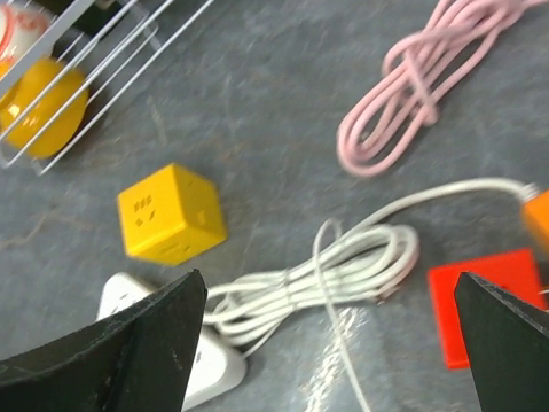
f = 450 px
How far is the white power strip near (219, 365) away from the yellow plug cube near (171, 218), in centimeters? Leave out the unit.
11.7
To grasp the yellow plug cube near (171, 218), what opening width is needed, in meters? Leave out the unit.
0.085
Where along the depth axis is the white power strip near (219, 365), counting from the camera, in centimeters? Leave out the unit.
32.8
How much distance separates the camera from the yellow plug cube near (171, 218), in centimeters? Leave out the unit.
34.6
